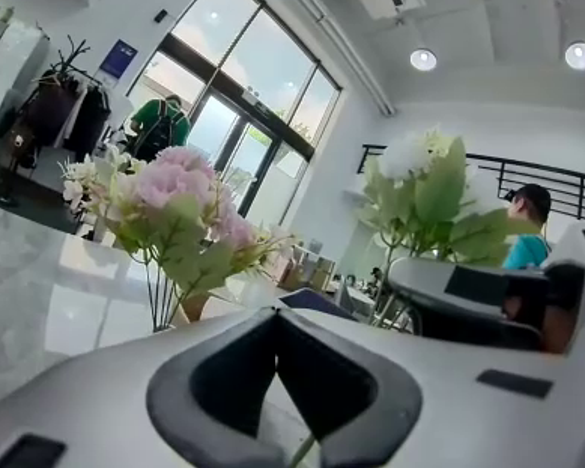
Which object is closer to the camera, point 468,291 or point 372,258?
point 468,291

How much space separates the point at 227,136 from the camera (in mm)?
3604

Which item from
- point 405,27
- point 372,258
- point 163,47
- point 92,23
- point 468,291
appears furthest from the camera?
point 372,258

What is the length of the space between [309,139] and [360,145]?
1577 mm

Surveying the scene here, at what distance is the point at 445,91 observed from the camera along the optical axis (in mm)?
4264

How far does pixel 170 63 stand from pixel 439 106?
228.07 inches

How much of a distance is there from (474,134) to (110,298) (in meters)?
5.924

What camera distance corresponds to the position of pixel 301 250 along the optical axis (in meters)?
4.464

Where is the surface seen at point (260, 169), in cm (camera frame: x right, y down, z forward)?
(-60.5, -124.2, 422.6)

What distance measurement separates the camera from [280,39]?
3487 millimetres

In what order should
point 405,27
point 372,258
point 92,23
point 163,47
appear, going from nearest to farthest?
point 92,23 → point 163,47 → point 405,27 → point 372,258

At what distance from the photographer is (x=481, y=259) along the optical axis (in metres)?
0.177

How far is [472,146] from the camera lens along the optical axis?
387.9cm

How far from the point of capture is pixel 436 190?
0.168m

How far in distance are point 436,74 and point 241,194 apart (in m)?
5.608

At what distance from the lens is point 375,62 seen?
14.738 ft

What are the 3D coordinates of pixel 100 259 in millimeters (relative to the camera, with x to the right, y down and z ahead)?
(-503, 85, 491)

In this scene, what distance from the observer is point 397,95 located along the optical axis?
16.796 ft

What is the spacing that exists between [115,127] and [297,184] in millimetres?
3611

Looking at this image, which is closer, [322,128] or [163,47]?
[163,47]

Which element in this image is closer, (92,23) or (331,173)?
(92,23)

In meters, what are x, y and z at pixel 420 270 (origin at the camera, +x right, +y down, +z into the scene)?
(0.087, 0.026, 0.148)

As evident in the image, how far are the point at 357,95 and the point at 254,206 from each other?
3782 mm
